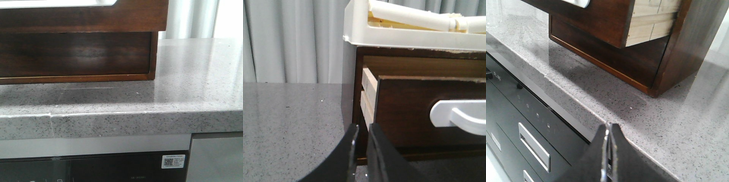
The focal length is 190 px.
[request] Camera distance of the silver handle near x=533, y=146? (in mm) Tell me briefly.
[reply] Somewhere near 546 mm.
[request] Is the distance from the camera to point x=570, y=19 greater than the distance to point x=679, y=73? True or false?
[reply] False
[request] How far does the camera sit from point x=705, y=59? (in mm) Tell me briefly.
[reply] Maybe 601 mm.
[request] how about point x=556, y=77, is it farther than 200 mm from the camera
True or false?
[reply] True
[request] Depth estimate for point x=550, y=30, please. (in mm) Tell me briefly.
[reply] About 508 mm.
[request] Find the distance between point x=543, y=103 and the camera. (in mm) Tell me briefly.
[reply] Maybe 428 mm.
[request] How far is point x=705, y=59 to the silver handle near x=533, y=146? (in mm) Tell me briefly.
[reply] Estimated: 593 mm.
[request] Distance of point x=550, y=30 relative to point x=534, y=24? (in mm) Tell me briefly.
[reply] Around 142 mm.
